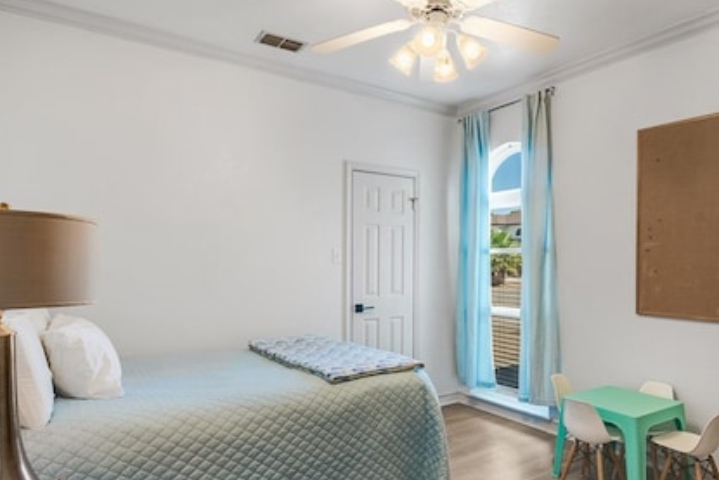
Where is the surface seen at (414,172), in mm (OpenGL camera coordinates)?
(515, 589, -4484)

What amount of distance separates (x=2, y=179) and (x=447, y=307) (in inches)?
132

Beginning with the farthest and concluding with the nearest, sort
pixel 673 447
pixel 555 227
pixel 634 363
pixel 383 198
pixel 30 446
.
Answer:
pixel 383 198 → pixel 555 227 → pixel 634 363 → pixel 673 447 → pixel 30 446

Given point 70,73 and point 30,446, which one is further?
point 70,73

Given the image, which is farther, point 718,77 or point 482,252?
point 482,252

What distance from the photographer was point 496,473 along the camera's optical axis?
303 cm

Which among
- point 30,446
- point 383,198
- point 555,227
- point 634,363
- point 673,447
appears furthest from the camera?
point 383,198

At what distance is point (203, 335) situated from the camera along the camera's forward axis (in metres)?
3.51

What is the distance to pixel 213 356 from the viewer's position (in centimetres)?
325

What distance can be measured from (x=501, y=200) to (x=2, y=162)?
346cm

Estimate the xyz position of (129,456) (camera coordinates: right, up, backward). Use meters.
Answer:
(-0.85, -0.81, -1.92)

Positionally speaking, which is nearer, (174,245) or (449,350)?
(174,245)

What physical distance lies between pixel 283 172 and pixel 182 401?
2095 millimetres

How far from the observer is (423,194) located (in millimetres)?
4527

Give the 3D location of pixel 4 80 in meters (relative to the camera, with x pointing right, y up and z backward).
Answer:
(-1.93, 0.86, -3.08)

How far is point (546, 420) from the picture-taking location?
12.2 ft

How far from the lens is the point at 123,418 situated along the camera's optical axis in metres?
2.01

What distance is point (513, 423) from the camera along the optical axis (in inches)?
155

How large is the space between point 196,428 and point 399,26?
78.0 inches

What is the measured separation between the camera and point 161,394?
232 cm

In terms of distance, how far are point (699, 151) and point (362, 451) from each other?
8.51 ft

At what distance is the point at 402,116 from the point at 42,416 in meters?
3.44

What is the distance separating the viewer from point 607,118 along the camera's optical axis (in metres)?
3.39
